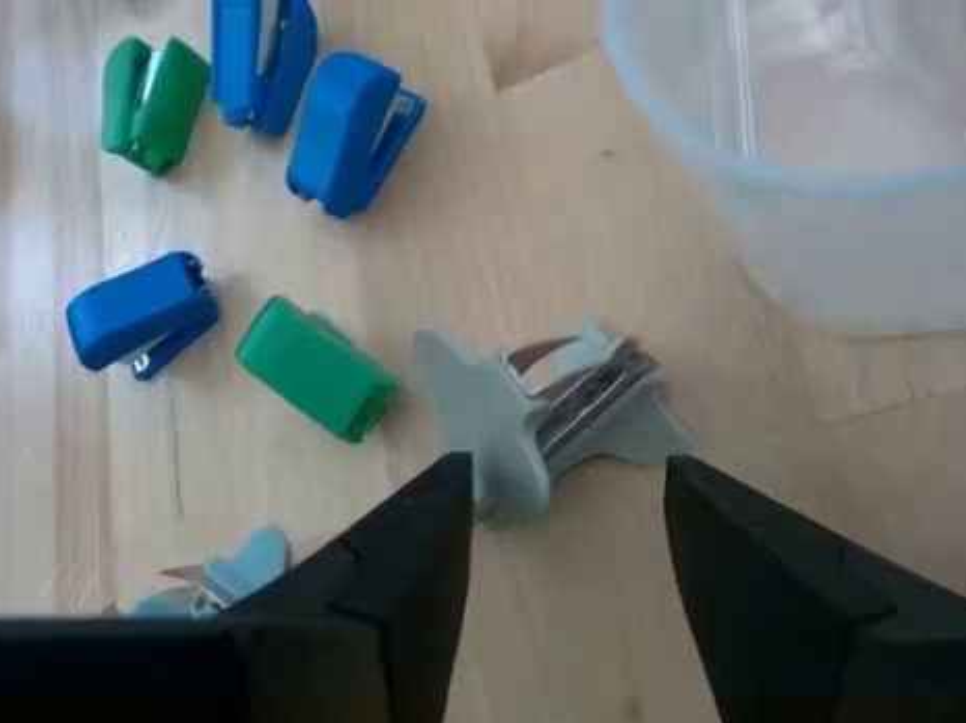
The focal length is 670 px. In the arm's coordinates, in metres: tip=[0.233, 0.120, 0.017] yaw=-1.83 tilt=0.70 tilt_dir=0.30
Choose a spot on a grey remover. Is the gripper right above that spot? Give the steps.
Grey remover: pixel (544, 421)
Where the gripper would land: (630, 495)
Offset right in the picture ~ -0.015 m
Offset up in the picture ~ 0.015 m
Picture right, in the arm's axes = (cos(yaw), sin(yaw)) = (cos(-1.83), sin(-1.83)) = (-0.256, -0.967)
Picture up, in the arm's axes = (-sin(yaw), cos(yaw)) = (0.967, -0.256)
Move = offset right * picture right + offset up * picture up = -0.015 * (-0.256, -0.967) + 0.015 * (0.967, -0.256) = (0.018, 0.011) m
New position = tip + move = (0.233, 0.120) + (0.018, 0.011) = (0.251, 0.131) m
Distance to move = sqrt(0.018**2 + 0.011**2) = 0.021 m
Lined up (within 0.02 m)? 0.021 >= 0.02, so no
